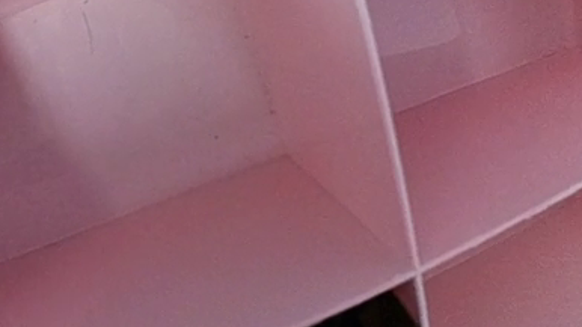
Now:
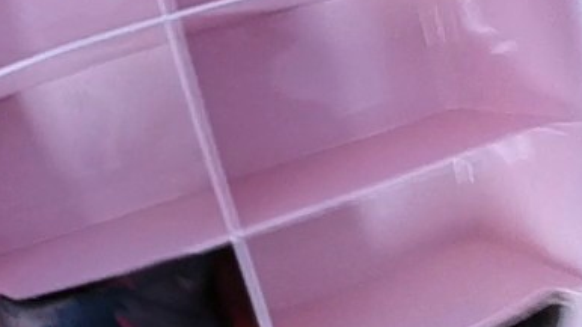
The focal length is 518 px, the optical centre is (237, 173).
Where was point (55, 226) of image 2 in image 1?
[57, 223]
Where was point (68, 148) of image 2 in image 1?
[73, 104]
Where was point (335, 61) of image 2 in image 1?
out of view
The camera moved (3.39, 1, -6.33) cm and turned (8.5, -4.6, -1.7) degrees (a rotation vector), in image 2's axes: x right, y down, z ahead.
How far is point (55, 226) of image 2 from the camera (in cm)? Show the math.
Match in image 1: (57, 223)
Lens distortion: too large to triangulate
Estimated depth ≈ 19.0 cm
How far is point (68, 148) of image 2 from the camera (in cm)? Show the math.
Match in image 1: (73, 104)
Lens distortion: too large to triangulate
Estimated depth ≈ 18.6 cm
